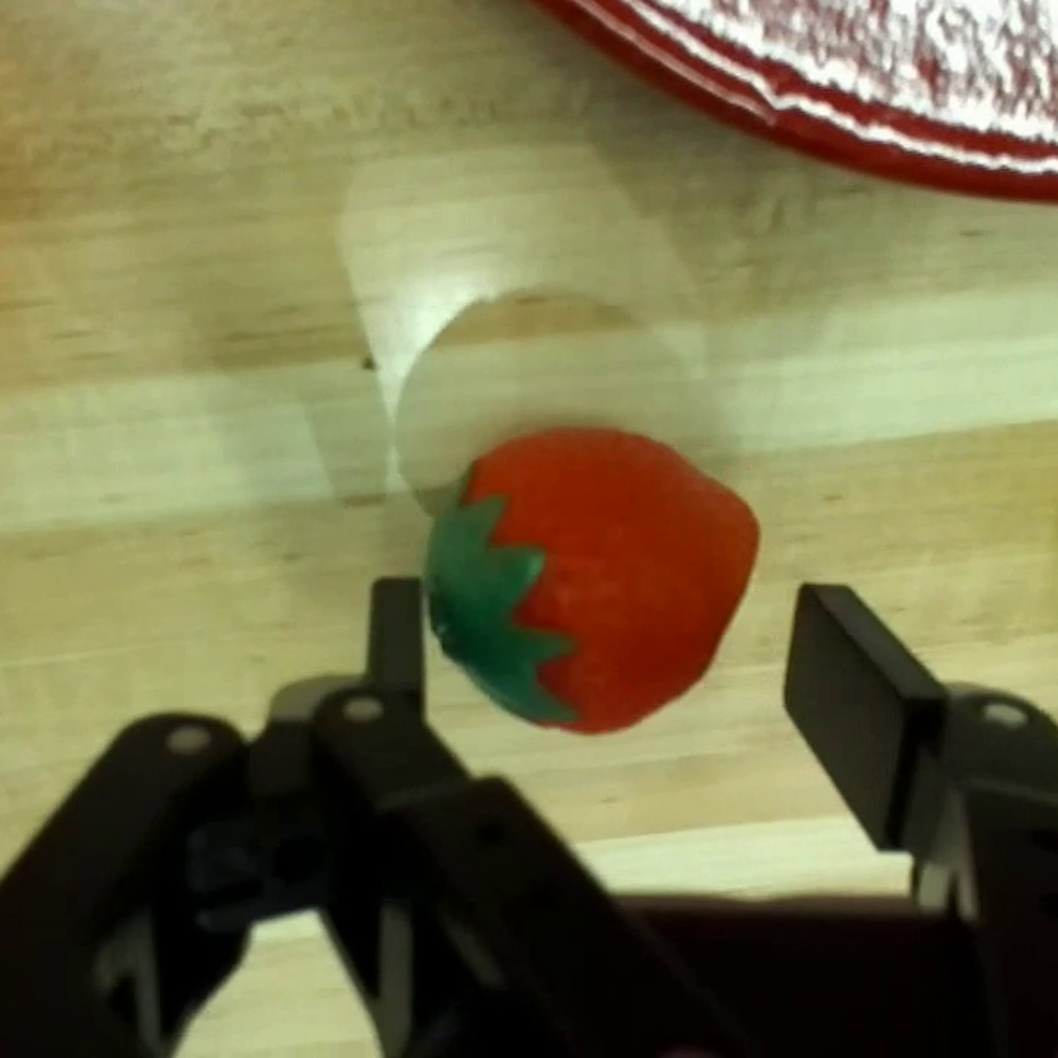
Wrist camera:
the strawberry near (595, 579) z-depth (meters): 0.145
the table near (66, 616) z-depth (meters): 0.187
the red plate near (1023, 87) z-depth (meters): 0.120
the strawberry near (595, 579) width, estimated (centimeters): 4.4
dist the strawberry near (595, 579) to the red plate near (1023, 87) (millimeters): 75
